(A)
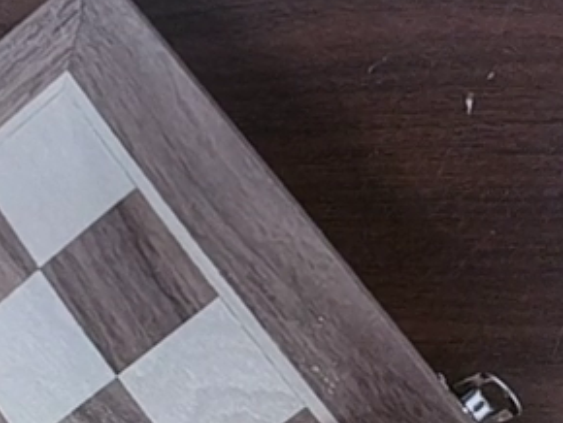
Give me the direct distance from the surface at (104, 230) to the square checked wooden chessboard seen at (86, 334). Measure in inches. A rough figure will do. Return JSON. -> {"estimate_in": 1}
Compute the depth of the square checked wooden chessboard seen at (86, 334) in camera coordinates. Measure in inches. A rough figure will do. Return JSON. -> {"estimate_in": 6}
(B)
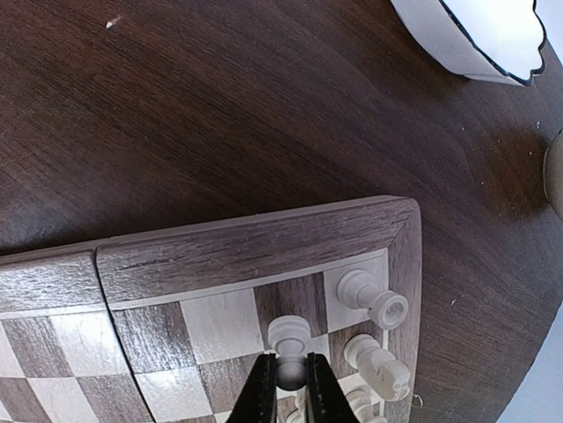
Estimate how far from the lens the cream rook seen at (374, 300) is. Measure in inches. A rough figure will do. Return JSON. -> {"estimate_in": 4}
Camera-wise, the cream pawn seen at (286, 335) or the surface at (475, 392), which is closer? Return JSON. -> {"estimate": "cream pawn seen at (286, 335)"}
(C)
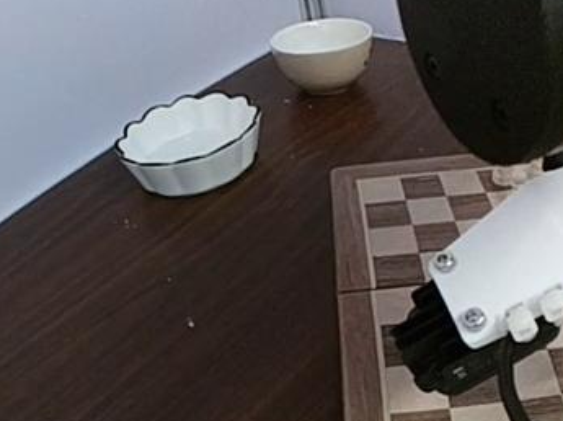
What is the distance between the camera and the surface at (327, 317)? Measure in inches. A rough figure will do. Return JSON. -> {"estimate_in": 14}
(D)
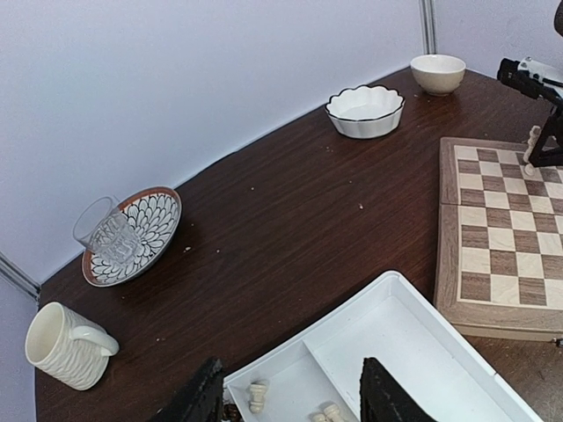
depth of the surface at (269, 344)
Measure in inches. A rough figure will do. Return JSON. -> {"estimate_in": 11}
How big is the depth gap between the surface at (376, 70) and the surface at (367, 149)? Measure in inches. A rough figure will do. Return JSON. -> {"estimate_in": 8}
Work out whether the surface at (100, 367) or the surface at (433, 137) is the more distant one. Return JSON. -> {"estimate": "surface at (433, 137)"}
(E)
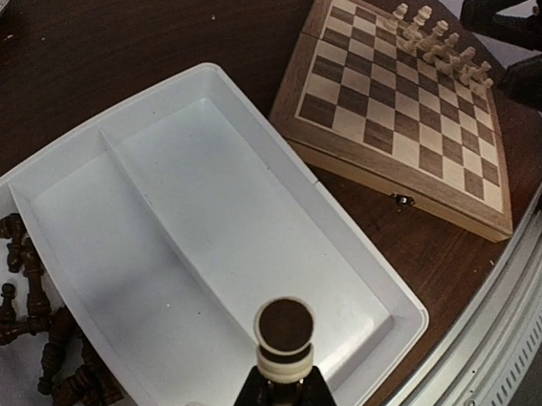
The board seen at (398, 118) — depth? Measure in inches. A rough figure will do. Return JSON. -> {"estimate_in": 12}
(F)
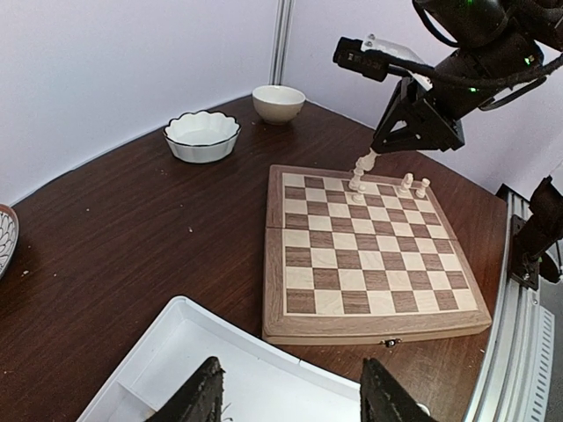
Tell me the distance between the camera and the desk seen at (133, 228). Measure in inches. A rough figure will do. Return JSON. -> {"estimate_in": 15}
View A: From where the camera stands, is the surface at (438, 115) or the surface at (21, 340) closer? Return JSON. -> {"estimate": "surface at (21, 340)"}
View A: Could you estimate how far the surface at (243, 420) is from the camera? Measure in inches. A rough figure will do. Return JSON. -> {"estimate_in": 5}
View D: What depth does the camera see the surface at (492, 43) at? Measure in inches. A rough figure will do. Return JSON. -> {"estimate_in": 20}
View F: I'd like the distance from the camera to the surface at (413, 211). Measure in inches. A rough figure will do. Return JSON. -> {"estimate_in": 17}
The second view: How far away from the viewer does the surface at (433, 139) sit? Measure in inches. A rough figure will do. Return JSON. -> {"estimate_in": 6}
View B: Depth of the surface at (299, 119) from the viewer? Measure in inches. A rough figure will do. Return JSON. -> {"estimate_in": 5}
